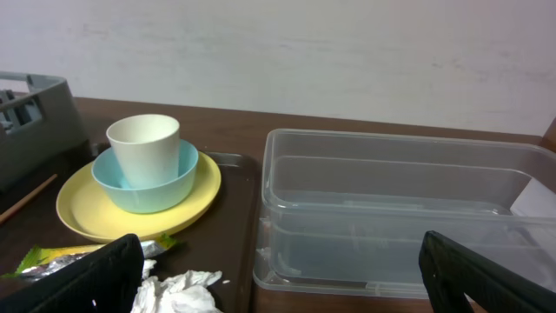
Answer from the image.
Q: Tell me the distance between the camera and the brown tray near x=217, y=247.
(a) 0.440 meters
(b) 0.193 meters
(c) 0.292 meters
A: (c) 0.292 meters
Q: Can you tell how far the light blue cup is from the camera?
(a) 0.307 meters
(b) 0.148 meters
A: (a) 0.307 meters
Q: Tell me whether the jaws would still fall short of the thin wooden chopstick once pushed 0.09 meters along their axis.
(a) Yes
(b) No
A: (a) Yes
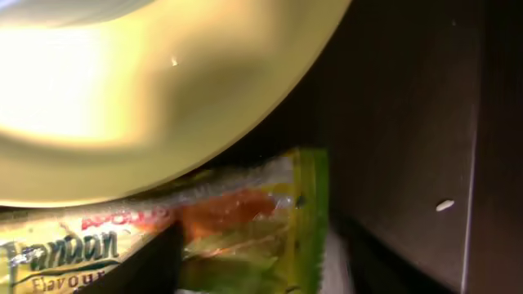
Q: Tell me the distance between the camera and the wrapper.
(a) 0.040 meters
(b) 0.149 meters
(c) 0.289 meters
(d) 0.077 meters
A: (d) 0.077 meters
